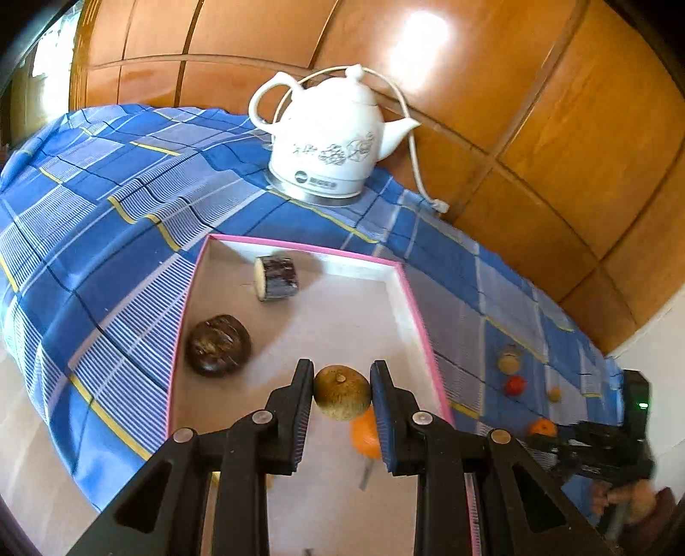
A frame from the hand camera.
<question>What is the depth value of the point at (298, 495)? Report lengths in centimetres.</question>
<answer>13.0 cm.</answer>
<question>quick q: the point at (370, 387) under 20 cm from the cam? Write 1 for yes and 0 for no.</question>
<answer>1</answer>
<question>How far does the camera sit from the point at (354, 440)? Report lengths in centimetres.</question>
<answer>14.9 cm.</answer>
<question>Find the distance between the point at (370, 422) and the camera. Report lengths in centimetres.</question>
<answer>14.8 cm.</answer>
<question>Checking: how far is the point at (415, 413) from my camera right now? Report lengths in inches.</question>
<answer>3.1 in.</answer>
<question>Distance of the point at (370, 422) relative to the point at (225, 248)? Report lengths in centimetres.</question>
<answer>18.0 cm.</answer>
